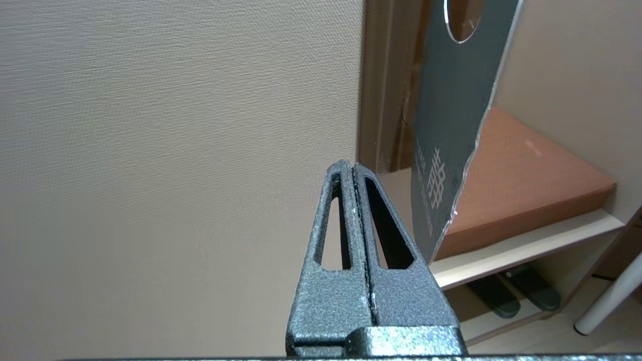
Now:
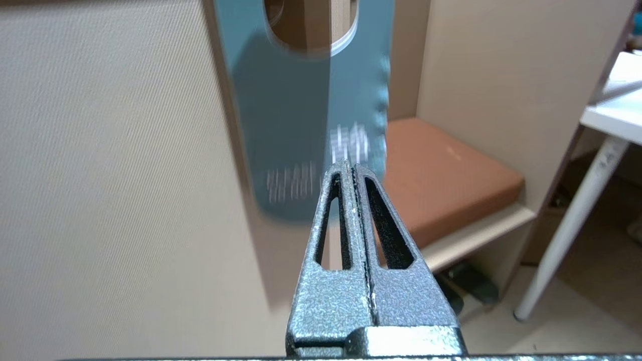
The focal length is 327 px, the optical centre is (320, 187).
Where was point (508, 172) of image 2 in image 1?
[596, 175]
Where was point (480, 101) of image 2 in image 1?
[573, 93]
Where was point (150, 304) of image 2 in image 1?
[248, 275]
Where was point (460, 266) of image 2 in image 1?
[520, 269]
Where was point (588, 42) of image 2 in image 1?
out of view
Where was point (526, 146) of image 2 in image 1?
[624, 148]
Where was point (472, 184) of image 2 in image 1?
[553, 184]
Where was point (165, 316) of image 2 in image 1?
[259, 288]
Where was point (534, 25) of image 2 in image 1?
out of view
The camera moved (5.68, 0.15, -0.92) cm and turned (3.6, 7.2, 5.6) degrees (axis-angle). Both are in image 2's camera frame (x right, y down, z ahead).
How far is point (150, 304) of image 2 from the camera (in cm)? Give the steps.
Same point in image 1: (248, 275)
Lens distortion: small
Without the rotation = (248, 275) rotated by (-3.6, -7.2, -5.6) degrees = (212, 310)
Disparity in x = 212 - 150 = 62 px
Pixels from centre = 212 - 320 = -108 px
Depth = (focal length * move right - pixels from centre * move ahead) / disparity = (327 * 5.68 - (-108) * (-0.92)) / 62 = (1857.36 - 99.36) / 62 = 1758 / 62 = 28.4 cm
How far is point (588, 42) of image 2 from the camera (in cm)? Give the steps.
Same point in image 1: out of view, so can't triangulate
Depth: about 62.2 cm
